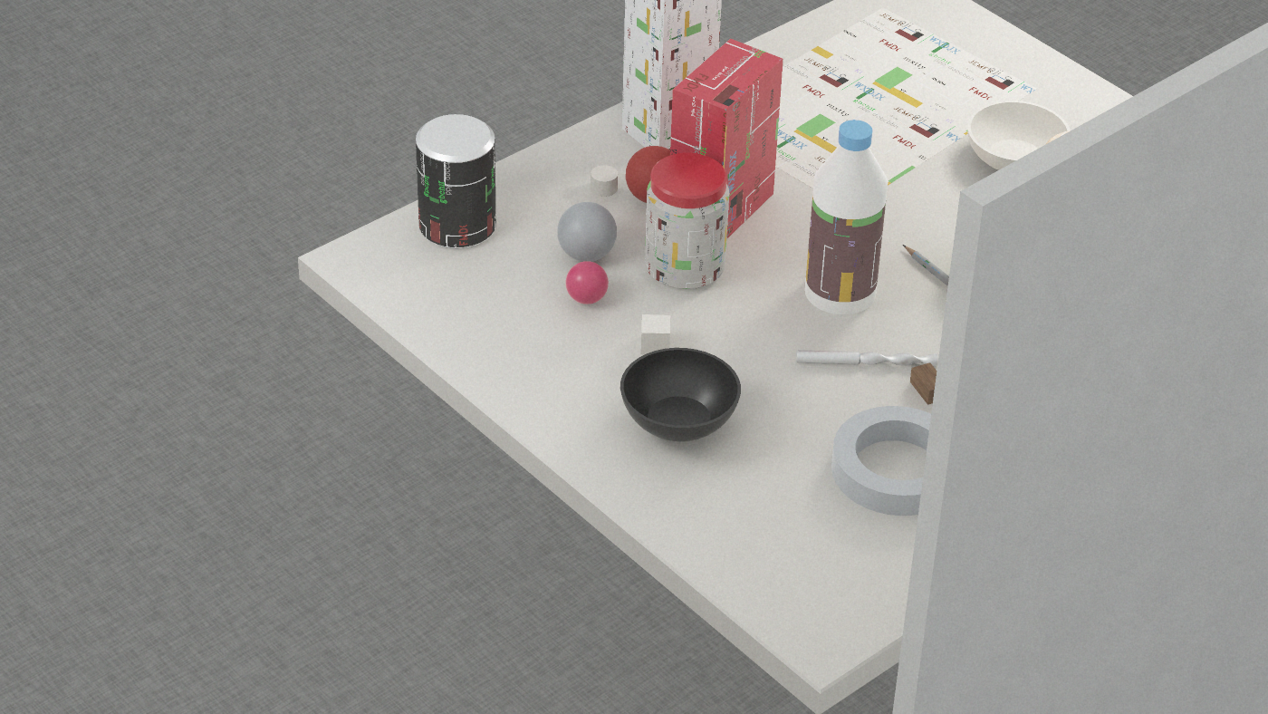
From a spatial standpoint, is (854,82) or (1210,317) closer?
(1210,317)

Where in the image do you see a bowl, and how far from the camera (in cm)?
(1012,130), 267.2 cm

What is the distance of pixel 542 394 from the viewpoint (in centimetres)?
236.6

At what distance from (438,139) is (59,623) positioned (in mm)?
850

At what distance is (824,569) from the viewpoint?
2208 mm

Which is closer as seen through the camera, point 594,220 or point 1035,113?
point 594,220

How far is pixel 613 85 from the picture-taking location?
3.79 m

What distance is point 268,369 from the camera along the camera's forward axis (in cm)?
330.9

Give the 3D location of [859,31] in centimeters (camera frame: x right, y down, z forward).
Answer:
(24.0, -34.7, 281.8)

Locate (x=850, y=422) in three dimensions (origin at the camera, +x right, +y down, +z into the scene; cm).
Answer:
(19.0, 5.7, 231.1)

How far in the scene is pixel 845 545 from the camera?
2.23 m

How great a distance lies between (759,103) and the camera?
2485 millimetres

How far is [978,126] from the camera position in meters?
2.66

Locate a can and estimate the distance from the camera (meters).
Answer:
[456,181], 2.464 meters

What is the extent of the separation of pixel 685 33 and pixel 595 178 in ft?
0.54

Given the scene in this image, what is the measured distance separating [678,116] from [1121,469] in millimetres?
639

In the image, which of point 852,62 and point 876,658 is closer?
point 876,658

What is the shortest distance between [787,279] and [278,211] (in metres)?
1.23

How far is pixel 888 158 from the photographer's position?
264.7cm
